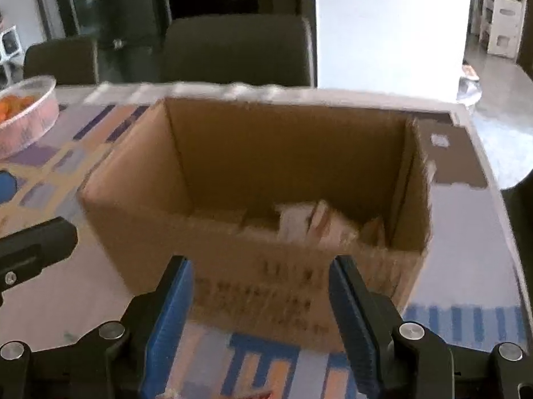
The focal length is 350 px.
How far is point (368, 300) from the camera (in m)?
0.088
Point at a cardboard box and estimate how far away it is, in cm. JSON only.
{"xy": [193, 161], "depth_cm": 36.5}
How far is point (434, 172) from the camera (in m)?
0.437
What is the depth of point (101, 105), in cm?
70.0
